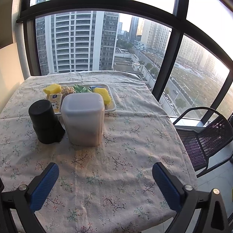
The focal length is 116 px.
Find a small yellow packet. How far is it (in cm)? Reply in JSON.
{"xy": [56, 100], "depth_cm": 39.1}
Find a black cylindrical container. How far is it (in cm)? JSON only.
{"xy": [45, 121], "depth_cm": 27.5}
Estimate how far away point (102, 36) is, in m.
0.700
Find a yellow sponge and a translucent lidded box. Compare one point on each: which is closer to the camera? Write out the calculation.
Yellow sponge: pixel (52, 88), depth ≈ 41.2 cm
Translucent lidded box: pixel (84, 119), depth ≈ 26.5 cm
Compare the depths: 26.5 < 41.2
Closer to the camera: translucent lidded box
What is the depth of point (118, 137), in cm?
36.9
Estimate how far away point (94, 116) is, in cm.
26.4
